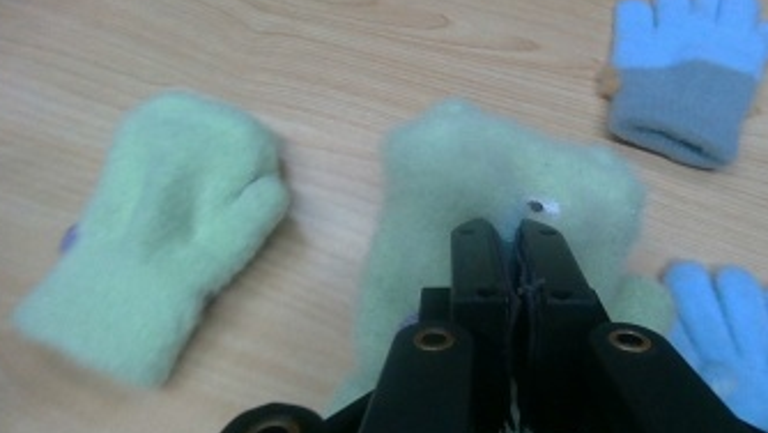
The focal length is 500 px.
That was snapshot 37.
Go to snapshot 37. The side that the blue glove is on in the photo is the right.
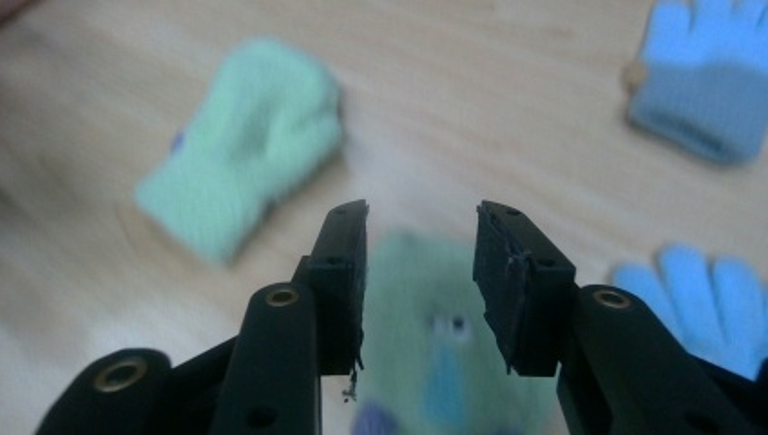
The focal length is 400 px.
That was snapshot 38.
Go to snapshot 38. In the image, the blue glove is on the right.
